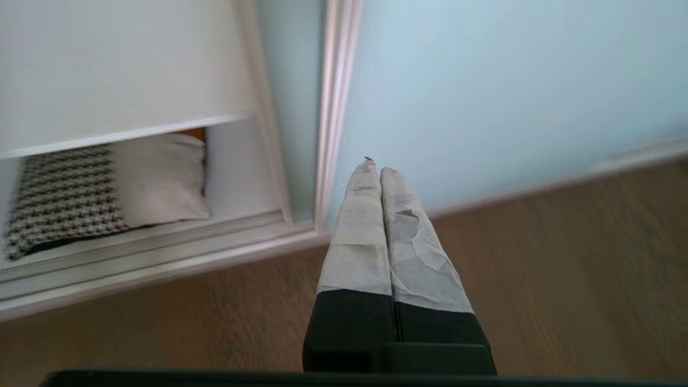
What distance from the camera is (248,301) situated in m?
0.896

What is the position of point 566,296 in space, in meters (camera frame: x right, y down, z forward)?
(0.669, 0.312, 1.041)

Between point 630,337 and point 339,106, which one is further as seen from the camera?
point 630,337

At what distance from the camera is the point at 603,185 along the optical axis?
118.5 cm

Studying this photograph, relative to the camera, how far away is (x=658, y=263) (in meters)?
1.128

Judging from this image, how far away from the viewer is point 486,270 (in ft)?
3.354

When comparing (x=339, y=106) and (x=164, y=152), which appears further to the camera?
(x=164, y=152)

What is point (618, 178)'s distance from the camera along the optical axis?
47.03 inches

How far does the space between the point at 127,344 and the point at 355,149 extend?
759mm

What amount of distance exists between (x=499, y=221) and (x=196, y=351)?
93.1cm

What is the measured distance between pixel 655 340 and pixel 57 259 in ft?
5.481

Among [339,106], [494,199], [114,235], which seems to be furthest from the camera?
[494,199]

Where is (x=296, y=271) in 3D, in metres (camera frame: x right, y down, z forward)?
(-0.137, 0.209, 0.936)

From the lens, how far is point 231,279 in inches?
35.83

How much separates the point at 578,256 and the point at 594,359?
0.302 m

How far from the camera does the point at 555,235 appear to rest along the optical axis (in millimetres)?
1106

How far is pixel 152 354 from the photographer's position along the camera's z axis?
0.827 metres

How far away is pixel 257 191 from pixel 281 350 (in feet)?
1.353

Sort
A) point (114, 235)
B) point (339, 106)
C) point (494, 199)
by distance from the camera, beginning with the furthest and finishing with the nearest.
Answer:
point (494, 199) → point (114, 235) → point (339, 106)

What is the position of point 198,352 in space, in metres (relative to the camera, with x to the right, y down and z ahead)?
(-0.365, 0.390, 0.840)

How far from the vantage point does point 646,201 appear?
119.0 cm

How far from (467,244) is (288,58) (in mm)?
861

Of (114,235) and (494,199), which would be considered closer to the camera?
(114,235)
